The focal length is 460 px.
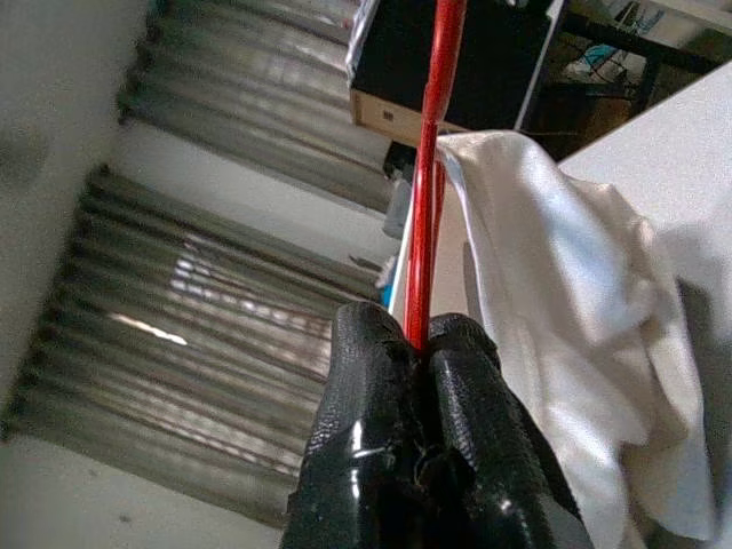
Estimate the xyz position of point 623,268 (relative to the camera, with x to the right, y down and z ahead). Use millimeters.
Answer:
(133, -2, 238)

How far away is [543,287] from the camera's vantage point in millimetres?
244

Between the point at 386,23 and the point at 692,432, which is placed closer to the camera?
the point at 692,432

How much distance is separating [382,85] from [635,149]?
23.55 inches

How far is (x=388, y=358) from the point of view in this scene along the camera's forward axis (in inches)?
2.76

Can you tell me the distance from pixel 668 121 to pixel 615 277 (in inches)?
9.02

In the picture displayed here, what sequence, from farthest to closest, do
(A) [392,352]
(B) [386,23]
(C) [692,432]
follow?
(B) [386,23], (C) [692,432], (A) [392,352]

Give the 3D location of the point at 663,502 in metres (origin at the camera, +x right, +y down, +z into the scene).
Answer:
(0.150, 0.116, 0.233)

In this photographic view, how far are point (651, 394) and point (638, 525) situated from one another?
0.070 metres

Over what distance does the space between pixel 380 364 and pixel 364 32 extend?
3.183 feet

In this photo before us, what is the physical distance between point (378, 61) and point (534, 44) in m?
0.309

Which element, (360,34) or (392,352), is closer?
(392,352)

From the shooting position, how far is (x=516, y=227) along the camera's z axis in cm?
24.9

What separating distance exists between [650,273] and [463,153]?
0.124 m

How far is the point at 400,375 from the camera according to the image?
0.068 metres

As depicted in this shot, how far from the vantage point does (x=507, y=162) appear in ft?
0.856

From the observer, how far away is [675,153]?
0.356 metres

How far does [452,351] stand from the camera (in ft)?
0.246

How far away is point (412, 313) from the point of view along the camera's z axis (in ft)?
0.275

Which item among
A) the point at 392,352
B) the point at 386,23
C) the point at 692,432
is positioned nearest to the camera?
the point at 392,352

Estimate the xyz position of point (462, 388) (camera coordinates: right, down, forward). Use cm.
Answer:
(1.4, 1.7, 6.7)

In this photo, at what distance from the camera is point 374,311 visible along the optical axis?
8.4cm
